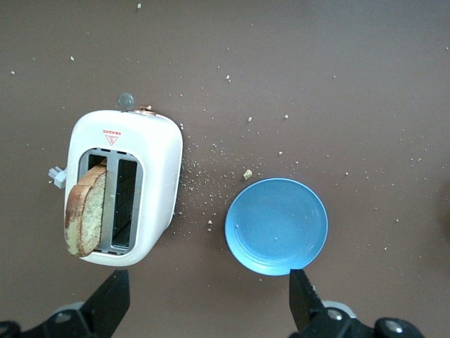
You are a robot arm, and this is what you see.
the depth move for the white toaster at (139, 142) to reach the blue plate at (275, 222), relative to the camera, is farther
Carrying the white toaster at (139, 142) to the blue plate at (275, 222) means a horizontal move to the right in the frame.
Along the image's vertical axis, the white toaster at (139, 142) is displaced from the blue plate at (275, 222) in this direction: up.
